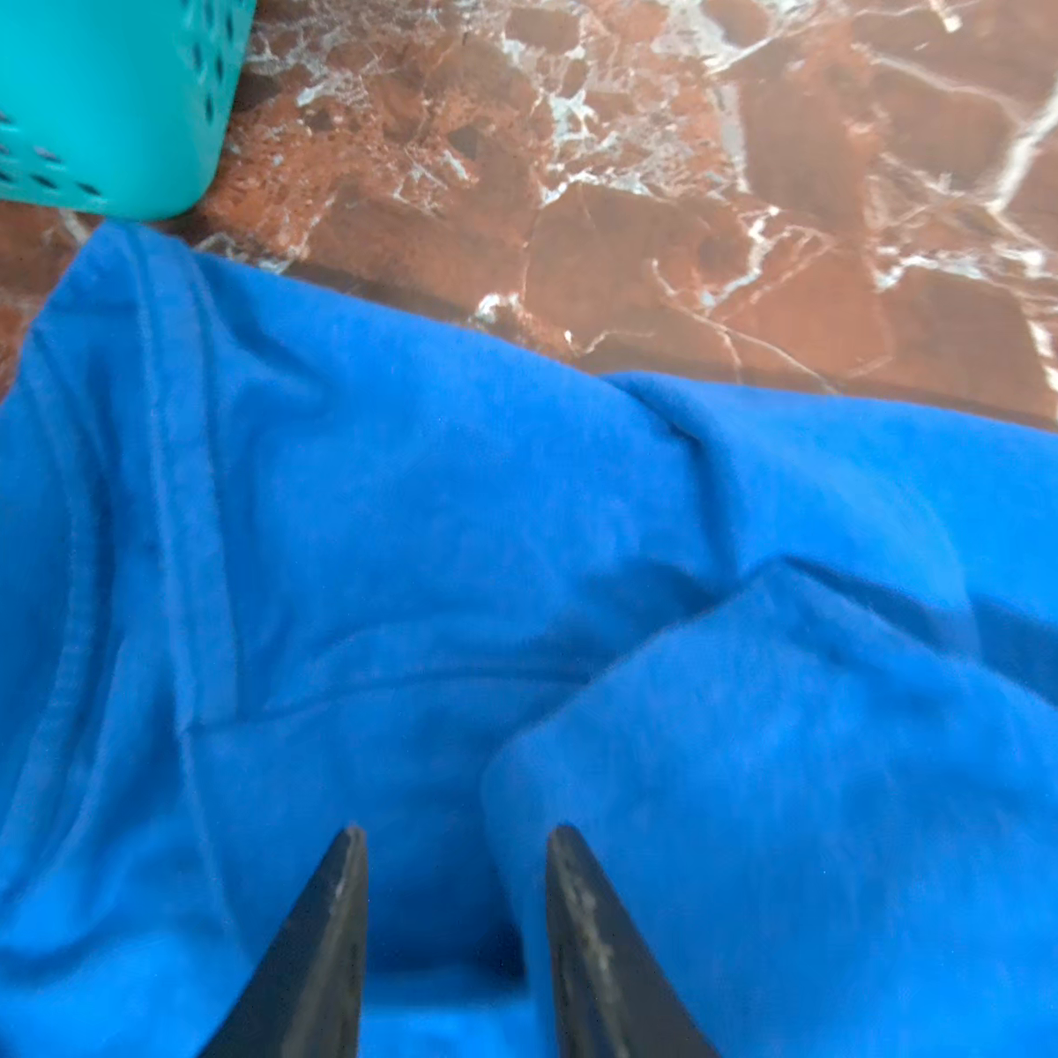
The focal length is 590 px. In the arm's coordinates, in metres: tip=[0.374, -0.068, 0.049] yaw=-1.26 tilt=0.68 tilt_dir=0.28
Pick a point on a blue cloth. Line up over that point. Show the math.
Blue cloth: pixel (275, 443)
Going straight down, the gripper lands at: (448, 821)
Error right in the picture: about -0.038 m
Error up in the picture: about 0.074 m
Picture right, in the arm's axes = (cos(yaw), sin(yaw)) = (cos(-1.26), sin(-1.26)) = (0.306, -0.952)
Picture up, in the arm's axes = (-sin(yaw), cos(yaw)) = (0.952, 0.306)
Move = error right * picture right + error up * picture up = -0.038 * (0.306, -0.952) + 0.074 * (0.952, 0.306) = (0.059, 0.059) m
Goal = tip + move = (0.374, -0.068) + (0.059, 0.059) = (0.433, -0.009) m
Distance to move = sqrt(0.059^2 + 0.059^2) = 0.083 m
Lined up to begin with (within 0.02 m)? 0.083 >= 0.02, so no
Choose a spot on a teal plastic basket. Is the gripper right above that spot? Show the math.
Teal plastic basket: pixel (33, 100)
Going straight down, the gripper lands at: (448, 821)
Error right in the picture: about -0.072 m
Error up in the picture: about 0.120 m
Picture right, in the arm's axes = (cos(yaw), sin(yaw)) = (cos(-1.26), sin(-1.26)) = (0.306, -0.952)
Picture up, in the arm's axes = (-sin(yaw), cos(yaw)) = (0.952, 0.306)
Move = error right * picture right + error up * picture up = -0.072 * (0.306, -0.952) + 0.120 * (0.952, 0.306) = (0.092, 0.105) m
Goal = tip + move = (0.374, -0.068) + (0.092, 0.105) = (0.466, 0.037) m
Distance to move = sqrt(0.092^2 + 0.105^2) = 0.140 m
Lined up (within 0.02 m)? 0.140 >= 0.02, so no
